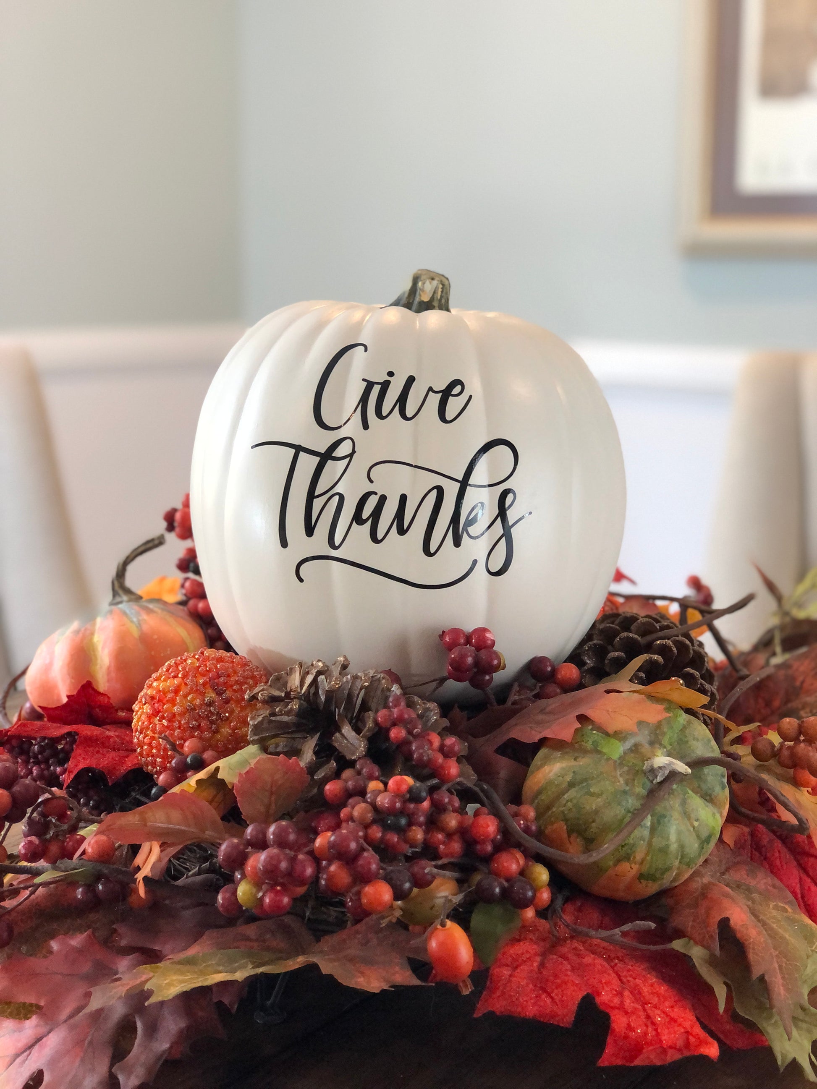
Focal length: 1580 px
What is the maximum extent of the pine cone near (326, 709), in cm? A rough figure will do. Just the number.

8

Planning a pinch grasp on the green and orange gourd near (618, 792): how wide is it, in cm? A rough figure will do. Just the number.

9

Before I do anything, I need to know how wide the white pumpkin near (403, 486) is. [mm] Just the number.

213

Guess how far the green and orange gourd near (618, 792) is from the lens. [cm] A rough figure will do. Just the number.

70

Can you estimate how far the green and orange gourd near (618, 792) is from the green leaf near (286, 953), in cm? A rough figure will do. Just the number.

16

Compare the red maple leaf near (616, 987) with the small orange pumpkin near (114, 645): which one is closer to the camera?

red maple leaf

